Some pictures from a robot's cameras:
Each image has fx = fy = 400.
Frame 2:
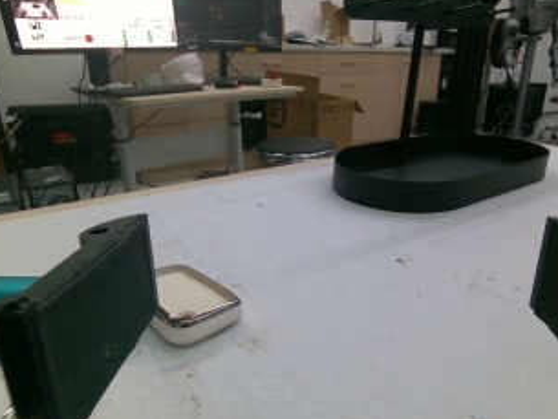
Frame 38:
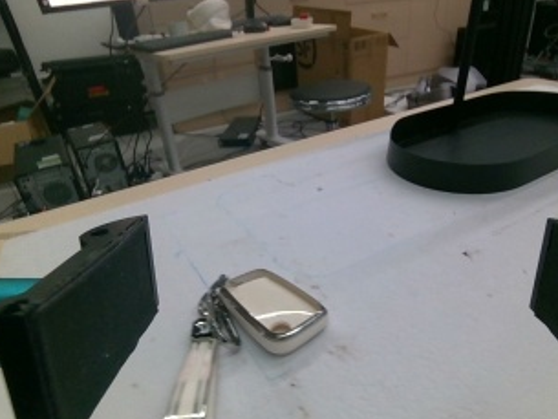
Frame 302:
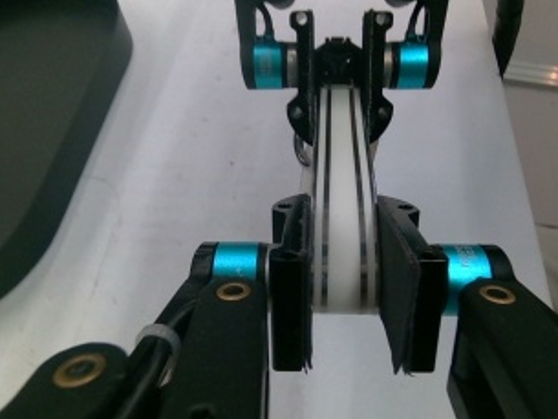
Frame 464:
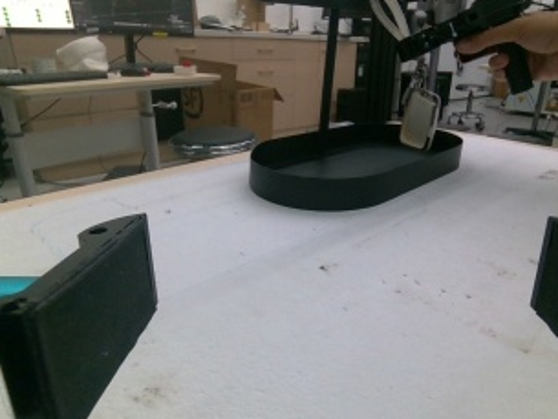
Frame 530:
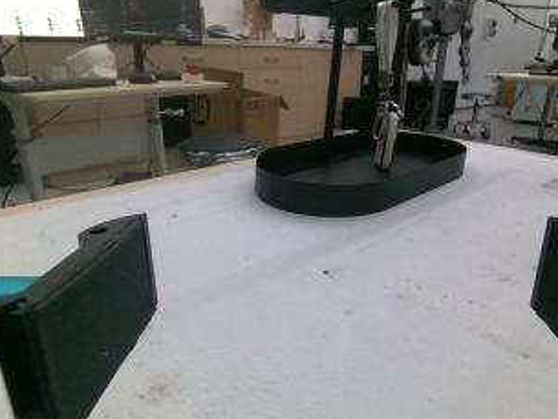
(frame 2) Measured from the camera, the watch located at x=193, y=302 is 21.3 cm away.
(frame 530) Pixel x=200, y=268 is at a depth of 26.4 cm.
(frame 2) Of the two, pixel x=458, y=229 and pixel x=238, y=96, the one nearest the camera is pixel x=458, y=229.
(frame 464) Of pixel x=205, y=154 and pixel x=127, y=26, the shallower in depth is pixel x=205, y=154.
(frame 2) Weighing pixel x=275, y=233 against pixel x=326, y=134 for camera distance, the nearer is pixel x=275, y=233.
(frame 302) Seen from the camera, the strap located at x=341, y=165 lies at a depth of 9.7 cm.
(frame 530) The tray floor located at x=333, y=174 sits 46.2 cm from the camera.
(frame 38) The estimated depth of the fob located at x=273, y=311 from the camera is 23.4 cm.
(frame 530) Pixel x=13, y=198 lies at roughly 200.1 cm from the camera.
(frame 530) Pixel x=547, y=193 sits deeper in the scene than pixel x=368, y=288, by 16.9 cm.
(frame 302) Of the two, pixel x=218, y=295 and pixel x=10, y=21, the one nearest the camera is pixel x=218, y=295.
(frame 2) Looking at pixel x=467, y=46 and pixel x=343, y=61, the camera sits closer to pixel x=467, y=46.
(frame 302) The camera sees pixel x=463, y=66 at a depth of 31.0 cm.
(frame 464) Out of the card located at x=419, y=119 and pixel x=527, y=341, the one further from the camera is the card located at x=419, y=119.
